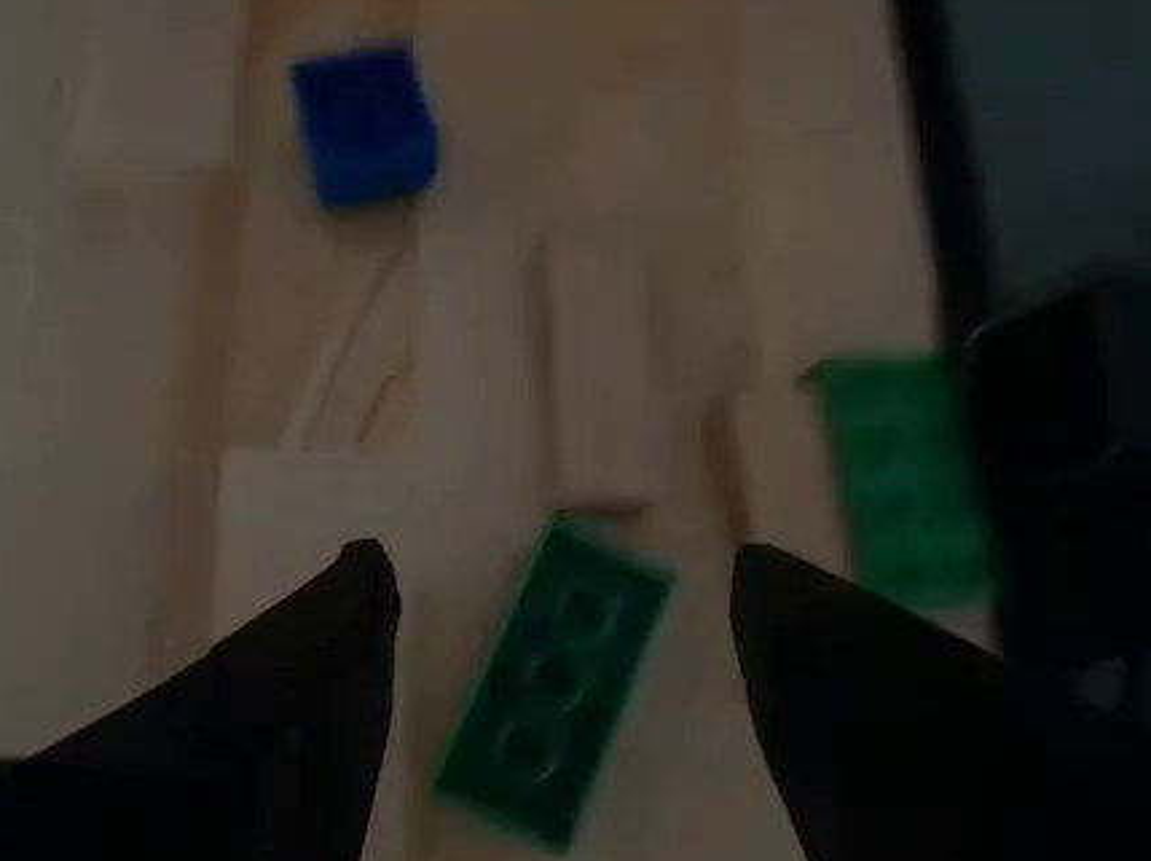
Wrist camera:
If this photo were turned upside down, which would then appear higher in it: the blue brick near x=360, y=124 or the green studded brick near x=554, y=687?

the green studded brick

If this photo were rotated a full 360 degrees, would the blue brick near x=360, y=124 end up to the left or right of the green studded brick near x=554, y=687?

left

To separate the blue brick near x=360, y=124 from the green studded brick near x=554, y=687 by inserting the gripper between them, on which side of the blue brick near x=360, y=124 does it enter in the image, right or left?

right

